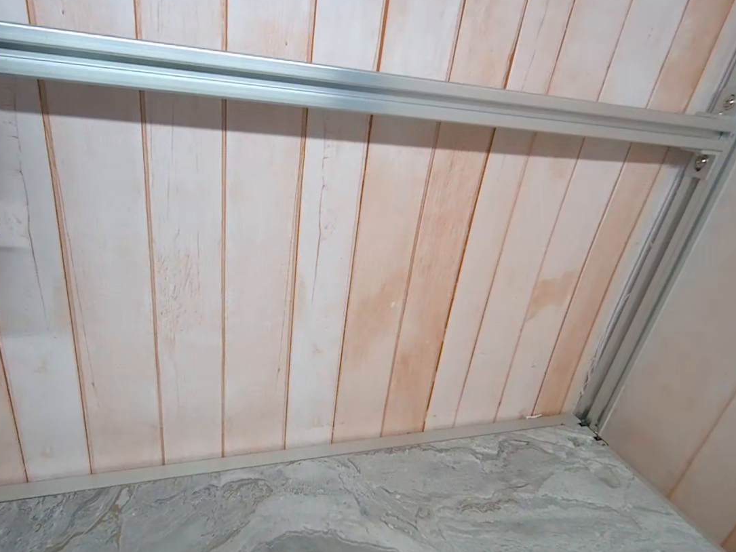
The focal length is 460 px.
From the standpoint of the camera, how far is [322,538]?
41.7cm

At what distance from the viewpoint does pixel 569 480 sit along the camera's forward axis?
1.828 ft

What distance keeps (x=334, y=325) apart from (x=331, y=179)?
14.8 centimetres

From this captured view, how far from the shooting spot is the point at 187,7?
0.360 metres

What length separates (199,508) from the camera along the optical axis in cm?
41.7

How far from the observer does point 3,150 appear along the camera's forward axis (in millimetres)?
342

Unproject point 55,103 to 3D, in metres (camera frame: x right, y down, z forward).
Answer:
(-0.245, -0.125, 0.347)

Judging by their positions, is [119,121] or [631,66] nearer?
[119,121]

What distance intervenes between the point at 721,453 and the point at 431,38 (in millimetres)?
550

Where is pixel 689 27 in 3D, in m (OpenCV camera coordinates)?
(0.321, -0.231, 0.540)

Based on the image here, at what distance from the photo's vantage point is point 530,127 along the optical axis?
472 mm

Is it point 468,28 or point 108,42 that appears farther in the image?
point 468,28

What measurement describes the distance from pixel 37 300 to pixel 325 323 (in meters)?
0.278

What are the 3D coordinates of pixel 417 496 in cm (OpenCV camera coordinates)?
(5.3, 22.8, 48.7)

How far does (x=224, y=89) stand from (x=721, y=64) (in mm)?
540

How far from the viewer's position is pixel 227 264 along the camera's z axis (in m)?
0.437

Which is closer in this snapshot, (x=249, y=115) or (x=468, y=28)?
(x=249, y=115)

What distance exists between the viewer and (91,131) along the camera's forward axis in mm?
362

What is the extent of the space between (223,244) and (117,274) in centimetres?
10.1

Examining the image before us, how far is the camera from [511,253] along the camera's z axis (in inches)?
22.16

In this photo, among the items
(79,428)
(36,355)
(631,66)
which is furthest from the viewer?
(631,66)

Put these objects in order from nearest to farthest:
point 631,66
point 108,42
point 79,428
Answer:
point 108,42
point 79,428
point 631,66

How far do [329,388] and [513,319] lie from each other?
0.249 m
